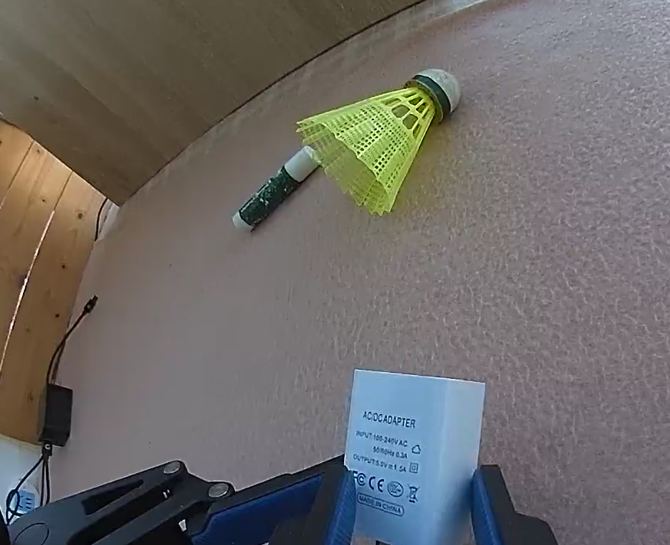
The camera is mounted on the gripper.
depth from camera for point [36, 272] 0.627 metres
Between point [536, 373] and point [411, 399], which is further from where the shot was taken? Point [536, 373]
Compare the depth of point [326, 90] and point [463, 12]. Which is farther? Point [326, 90]
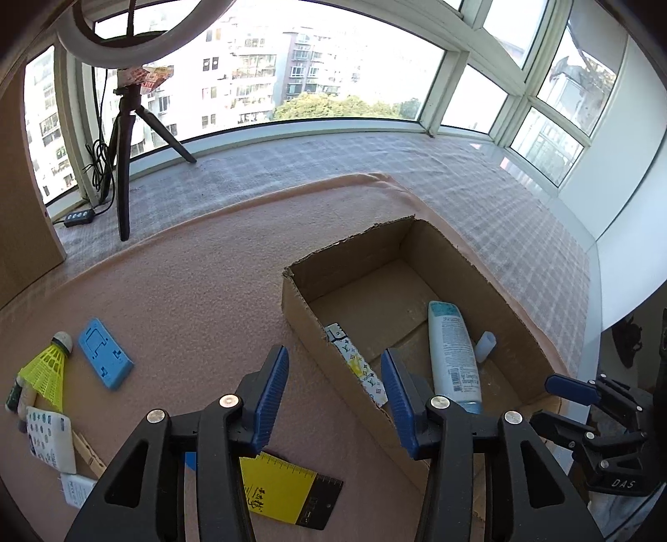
depth from camera for point [377, 461] 0.173 metres
Between point [248, 163] and point [477, 383], which is further from where the shot was taken? Point [248, 163]
Compare the depth of point [540, 235] and point [543, 216]. Which is farther? Point [543, 216]
